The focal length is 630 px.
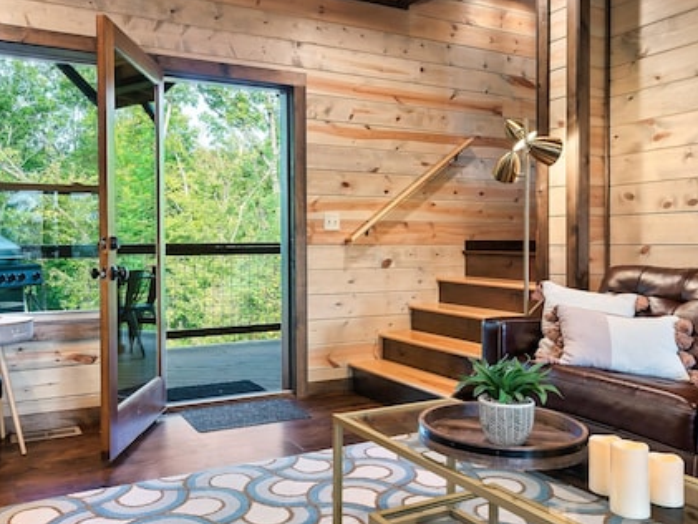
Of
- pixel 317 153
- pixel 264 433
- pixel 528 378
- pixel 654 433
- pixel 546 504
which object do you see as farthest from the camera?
pixel 317 153

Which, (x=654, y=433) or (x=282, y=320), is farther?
(x=282, y=320)

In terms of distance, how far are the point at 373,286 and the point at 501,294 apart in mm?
868

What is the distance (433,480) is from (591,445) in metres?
1.17

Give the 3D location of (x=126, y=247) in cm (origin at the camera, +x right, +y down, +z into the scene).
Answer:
(-118, -7, 327)

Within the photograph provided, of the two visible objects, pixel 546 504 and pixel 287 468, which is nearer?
pixel 546 504

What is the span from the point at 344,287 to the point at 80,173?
6.11 ft

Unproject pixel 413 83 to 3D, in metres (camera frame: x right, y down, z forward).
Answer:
(0.46, -1.29, 4.60)

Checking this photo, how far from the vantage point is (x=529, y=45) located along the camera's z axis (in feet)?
16.7

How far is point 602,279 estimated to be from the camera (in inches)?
148

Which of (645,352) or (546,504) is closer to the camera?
(546,504)

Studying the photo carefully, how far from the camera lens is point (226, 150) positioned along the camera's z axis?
234 inches

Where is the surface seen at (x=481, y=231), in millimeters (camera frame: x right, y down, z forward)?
(1023, -237, 4987)

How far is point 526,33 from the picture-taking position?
5.04m

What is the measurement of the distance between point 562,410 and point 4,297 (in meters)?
2.95

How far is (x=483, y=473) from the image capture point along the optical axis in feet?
5.75

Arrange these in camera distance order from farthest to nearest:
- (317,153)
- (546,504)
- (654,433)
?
(317,153)
(654,433)
(546,504)

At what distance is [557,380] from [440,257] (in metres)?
2.02

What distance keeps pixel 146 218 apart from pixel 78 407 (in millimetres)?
1159

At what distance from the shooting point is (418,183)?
14.6 feet

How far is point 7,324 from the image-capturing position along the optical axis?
2.89m

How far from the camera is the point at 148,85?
3.51 m

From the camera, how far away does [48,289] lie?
11.5 ft
